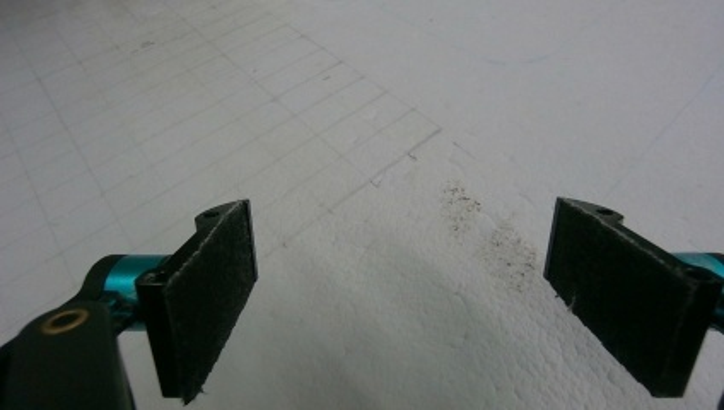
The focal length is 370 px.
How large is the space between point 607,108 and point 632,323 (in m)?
0.156

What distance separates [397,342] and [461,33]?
0.638 ft

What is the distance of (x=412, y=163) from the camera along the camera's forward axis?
172mm

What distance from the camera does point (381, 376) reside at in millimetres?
120

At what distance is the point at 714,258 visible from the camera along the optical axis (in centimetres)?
7.0

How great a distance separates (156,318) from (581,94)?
21.5cm

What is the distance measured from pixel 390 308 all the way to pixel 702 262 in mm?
88

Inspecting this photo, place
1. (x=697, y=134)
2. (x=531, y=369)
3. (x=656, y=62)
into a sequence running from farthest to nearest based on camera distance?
(x=656, y=62)
(x=697, y=134)
(x=531, y=369)

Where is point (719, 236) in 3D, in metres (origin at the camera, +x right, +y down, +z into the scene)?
(0.140, 0.013, 0.144)

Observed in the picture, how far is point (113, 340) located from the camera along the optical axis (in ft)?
0.174

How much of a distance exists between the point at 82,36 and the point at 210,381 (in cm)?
25.6

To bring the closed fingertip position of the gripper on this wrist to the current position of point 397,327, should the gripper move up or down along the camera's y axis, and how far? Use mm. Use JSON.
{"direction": "down", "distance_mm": 36}

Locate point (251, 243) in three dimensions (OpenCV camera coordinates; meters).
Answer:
(-0.028, 0.010, 0.095)

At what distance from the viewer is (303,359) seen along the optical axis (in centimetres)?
12.4

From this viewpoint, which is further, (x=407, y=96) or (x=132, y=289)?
(x=407, y=96)

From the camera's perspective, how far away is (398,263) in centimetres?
14.3

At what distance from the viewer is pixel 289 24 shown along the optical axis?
0.246 metres

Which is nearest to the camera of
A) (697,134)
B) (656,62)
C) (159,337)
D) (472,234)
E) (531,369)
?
(159,337)

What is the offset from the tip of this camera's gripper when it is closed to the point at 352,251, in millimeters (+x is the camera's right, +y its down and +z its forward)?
(-12, 12, 35)

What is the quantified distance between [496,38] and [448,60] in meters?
0.038

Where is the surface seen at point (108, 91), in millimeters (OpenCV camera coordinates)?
(-147, -66, 213)

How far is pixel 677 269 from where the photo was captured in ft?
0.206

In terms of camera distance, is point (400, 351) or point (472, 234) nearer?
point (400, 351)

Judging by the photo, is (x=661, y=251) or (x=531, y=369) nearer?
(x=661, y=251)

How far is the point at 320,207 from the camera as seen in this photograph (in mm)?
160

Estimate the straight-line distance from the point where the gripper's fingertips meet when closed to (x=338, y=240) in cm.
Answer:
4.3

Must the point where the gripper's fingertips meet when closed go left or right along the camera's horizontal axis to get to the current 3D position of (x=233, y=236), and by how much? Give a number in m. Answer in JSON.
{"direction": "left", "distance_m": 0.038}
